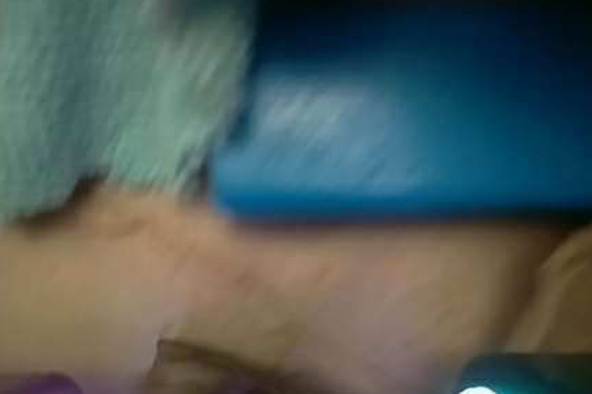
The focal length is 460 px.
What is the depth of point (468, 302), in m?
0.072
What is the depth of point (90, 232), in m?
0.076
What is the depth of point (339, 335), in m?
0.074
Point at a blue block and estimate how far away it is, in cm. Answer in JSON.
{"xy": [401, 109], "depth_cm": 5.8}
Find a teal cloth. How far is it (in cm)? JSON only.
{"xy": [94, 89], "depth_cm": 6.1}
